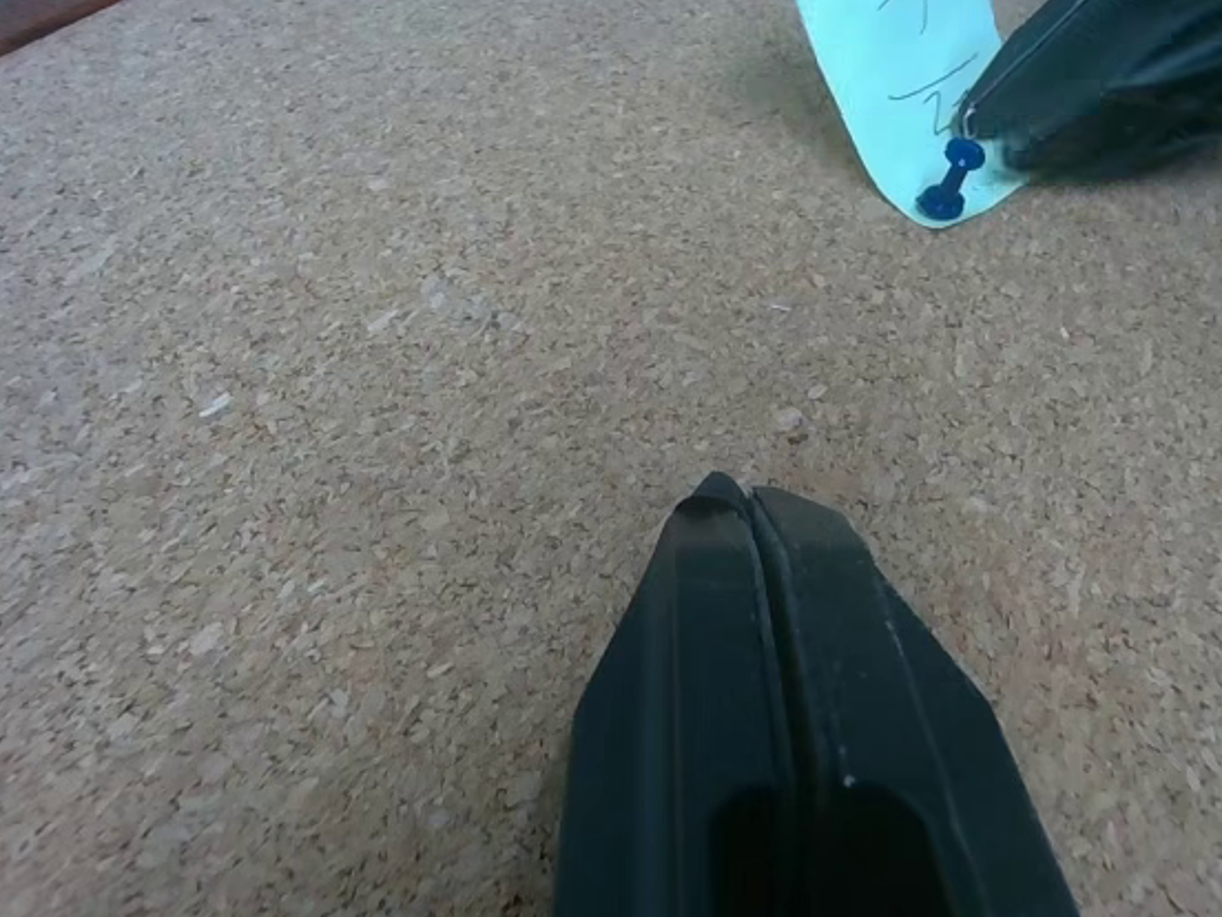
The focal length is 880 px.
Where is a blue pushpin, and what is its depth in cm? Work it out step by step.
Location: (944, 202)
Endpoints: (934, 218), (972, 141)
Size in the image = sqrt((972 - 934)**2 + (218 - 141)**2) = 86 px
Actual size ~ 1.5 cm
Distance from the camera = focal length * actual size / size in the image = 880 * 1.5 / 86 = 15.3 cm
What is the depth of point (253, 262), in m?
0.138
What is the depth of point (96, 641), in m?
0.096
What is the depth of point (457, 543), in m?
0.106
